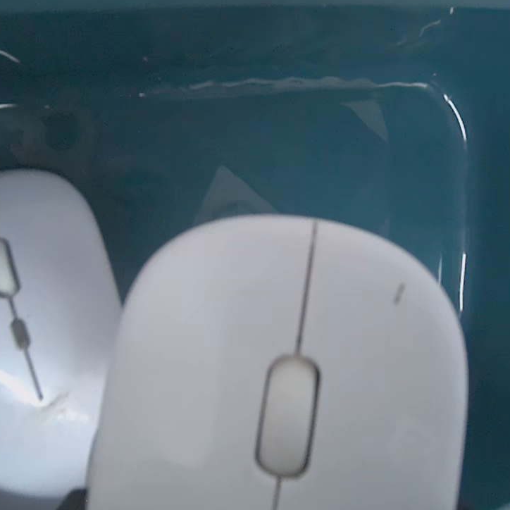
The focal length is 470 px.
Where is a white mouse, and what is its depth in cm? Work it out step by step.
Pixel: (276, 456)
Edges: (101, 415), (463, 444)
Span in pixels = sqrt((463 - 101)^2 + (444 - 415)^2) = 363 px
Physical span: about 5.5 cm
Distance from the camera = focal length * physical span / span in pixels = 470 * 5.5 / 363 = 7.1 cm
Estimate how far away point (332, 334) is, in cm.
7.3
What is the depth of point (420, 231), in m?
0.207
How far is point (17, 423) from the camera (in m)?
0.140
